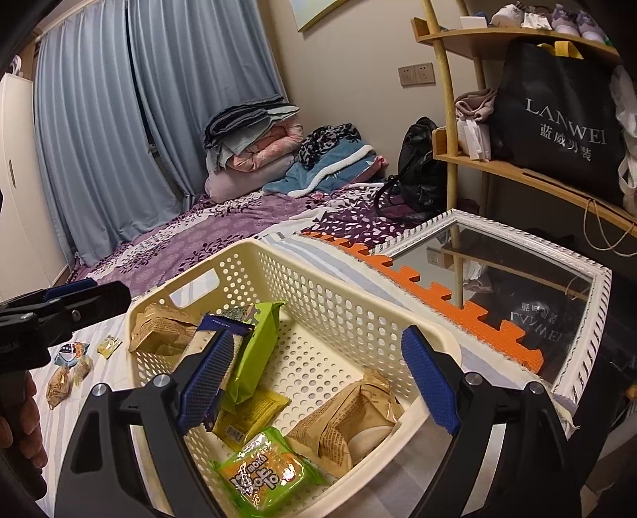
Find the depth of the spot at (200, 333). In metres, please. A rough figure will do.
0.21m.

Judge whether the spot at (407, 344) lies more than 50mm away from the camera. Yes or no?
Yes.

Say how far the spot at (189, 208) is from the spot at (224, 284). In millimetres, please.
1337mm.

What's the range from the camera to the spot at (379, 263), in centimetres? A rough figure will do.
38cm.

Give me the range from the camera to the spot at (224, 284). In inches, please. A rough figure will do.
12in.

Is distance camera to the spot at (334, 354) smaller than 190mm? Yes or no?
No.

